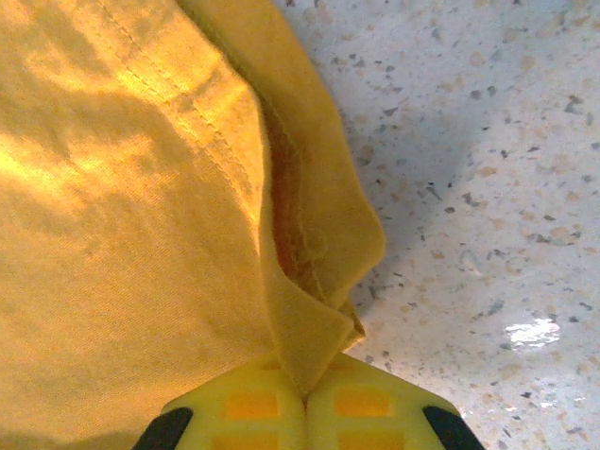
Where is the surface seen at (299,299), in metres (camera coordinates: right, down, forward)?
(0.000, 0.018, 0.090)

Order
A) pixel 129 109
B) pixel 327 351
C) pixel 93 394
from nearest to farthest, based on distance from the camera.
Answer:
pixel 327 351
pixel 129 109
pixel 93 394

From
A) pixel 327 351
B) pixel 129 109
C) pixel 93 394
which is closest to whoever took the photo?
pixel 327 351

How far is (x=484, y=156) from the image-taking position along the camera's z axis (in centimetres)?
8.3

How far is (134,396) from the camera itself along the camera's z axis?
0.404 ft

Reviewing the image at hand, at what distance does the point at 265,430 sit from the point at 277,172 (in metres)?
0.06

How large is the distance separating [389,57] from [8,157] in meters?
0.12

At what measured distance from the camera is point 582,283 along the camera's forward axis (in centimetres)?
8.3

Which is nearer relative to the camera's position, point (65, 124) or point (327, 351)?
point (327, 351)

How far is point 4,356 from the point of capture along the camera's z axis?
131mm

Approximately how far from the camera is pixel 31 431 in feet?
0.45

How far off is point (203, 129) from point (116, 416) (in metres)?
0.10

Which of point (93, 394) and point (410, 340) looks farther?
point (93, 394)

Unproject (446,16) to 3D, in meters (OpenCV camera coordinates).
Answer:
(0.032, -0.045, 0.080)

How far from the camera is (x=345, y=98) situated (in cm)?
8.9

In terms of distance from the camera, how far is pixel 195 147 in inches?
4.08

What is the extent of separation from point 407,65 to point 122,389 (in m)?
0.13

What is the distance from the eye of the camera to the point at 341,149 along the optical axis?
0.09 meters

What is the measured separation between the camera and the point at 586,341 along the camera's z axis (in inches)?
3.32

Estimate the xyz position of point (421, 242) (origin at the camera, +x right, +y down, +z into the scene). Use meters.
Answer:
(0.030, 0.004, 0.090)

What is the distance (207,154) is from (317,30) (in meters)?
0.04

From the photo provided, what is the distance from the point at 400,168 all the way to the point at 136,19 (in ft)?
0.27
